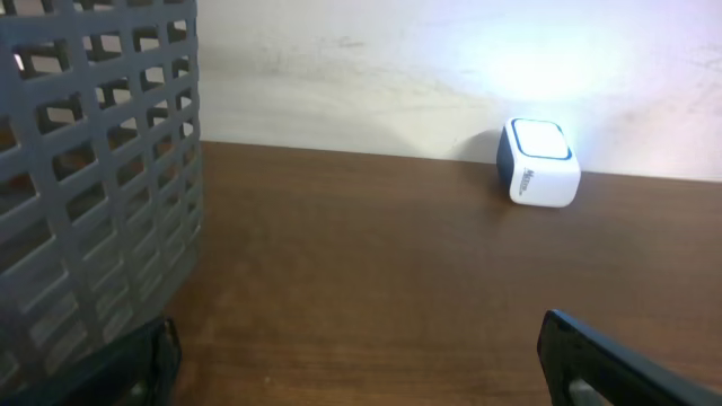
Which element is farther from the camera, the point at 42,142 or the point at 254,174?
the point at 254,174

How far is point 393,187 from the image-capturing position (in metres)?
0.532

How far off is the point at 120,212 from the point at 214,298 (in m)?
0.140

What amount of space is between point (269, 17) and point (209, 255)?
1.213 feet

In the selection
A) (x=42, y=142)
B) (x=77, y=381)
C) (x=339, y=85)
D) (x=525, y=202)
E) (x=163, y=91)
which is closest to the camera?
(x=77, y=381)

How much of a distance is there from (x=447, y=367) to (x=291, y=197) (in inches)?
11.51

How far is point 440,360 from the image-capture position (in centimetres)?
28.9

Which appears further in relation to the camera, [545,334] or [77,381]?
[545,334]

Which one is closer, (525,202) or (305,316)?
(305,316)

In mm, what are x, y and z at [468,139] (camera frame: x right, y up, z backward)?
(180, 109, -619)

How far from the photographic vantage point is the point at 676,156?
614mm

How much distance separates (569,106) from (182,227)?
584 millimetres

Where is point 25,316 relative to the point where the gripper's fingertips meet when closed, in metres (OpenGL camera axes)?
(-0.149, -0.016, -0.066)

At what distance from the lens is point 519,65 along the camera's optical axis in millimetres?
557

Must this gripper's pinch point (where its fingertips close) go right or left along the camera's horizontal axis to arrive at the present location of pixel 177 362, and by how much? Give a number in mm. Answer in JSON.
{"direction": "left", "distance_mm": 48}

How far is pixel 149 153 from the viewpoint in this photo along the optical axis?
237mm

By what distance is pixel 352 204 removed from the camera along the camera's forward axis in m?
0.484

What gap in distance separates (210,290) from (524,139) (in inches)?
17.75

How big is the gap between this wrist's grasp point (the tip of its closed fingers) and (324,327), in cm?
22.8

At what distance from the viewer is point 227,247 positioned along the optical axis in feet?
1.283

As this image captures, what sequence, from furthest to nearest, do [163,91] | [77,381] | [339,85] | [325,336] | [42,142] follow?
[339,85] > [325,336] > [163,91] > [42,142] > [77,381]

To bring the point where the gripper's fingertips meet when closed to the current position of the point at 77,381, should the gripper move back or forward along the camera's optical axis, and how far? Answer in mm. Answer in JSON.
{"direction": "back", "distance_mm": 32}

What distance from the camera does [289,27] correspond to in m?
0.548

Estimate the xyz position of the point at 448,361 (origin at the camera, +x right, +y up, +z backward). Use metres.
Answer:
(0.068, -0.125, -0.289)

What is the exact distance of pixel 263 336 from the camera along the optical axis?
0.977 feet

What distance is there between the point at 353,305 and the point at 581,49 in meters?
0.510

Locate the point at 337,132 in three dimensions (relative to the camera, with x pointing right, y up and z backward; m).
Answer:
(-0.042, 0.122, -0.624)
